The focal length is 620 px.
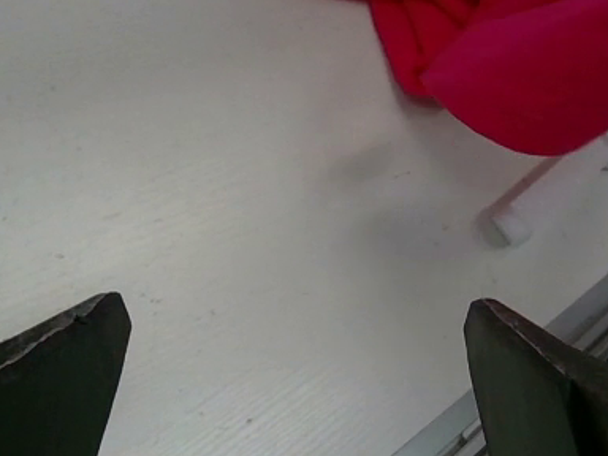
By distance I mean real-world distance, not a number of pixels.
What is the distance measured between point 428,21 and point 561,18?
0.711ft

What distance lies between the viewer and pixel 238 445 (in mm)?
351

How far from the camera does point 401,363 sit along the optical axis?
1.355 ft

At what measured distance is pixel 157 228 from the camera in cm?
36.7

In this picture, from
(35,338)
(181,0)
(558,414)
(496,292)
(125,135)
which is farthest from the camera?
(496,292)

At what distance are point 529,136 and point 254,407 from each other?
0.710 feet

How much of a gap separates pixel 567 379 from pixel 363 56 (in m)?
0.414

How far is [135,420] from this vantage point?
1.088 feet

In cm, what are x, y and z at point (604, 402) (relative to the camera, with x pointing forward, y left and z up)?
(8.1, -4.0, -2.3)

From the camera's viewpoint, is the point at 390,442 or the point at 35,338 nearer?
the point at 35,338

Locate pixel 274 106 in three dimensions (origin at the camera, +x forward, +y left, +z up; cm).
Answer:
(42.8, 2.0, 8.3)

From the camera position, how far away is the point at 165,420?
33.8 cm

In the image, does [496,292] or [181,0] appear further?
[496,292]

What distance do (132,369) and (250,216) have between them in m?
0.119

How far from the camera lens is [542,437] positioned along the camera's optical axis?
0.322 ft

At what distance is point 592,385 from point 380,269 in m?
0.339

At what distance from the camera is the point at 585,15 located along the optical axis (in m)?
0.290

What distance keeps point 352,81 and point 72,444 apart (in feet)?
1.260

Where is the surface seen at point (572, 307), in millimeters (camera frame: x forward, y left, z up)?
(497, -218, -65)

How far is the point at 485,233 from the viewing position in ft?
1.569

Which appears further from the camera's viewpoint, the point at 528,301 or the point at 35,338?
the point at 528,301

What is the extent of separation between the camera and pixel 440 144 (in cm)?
48.4

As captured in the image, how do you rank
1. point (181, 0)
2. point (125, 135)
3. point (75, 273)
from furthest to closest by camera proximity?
point (181, 0) → point (125, 135) → point (75, 273)
